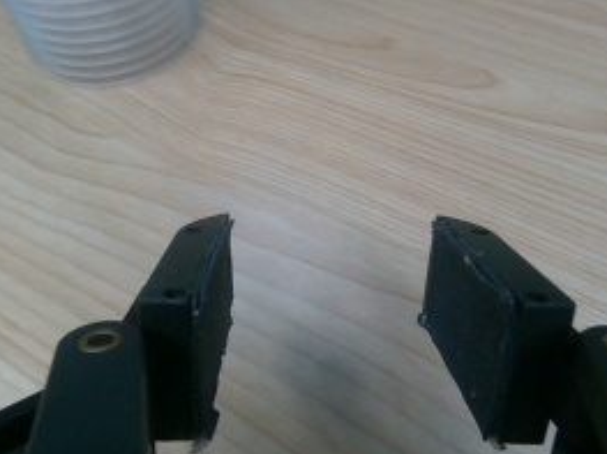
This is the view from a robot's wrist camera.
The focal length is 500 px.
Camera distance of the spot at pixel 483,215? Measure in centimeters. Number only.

15.6

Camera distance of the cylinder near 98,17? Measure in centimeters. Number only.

16.5

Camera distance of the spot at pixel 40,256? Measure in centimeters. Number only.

14.6

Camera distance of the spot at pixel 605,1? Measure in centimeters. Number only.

21.6

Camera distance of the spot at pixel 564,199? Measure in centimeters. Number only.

16.0

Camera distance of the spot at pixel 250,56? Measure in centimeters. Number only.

19.6

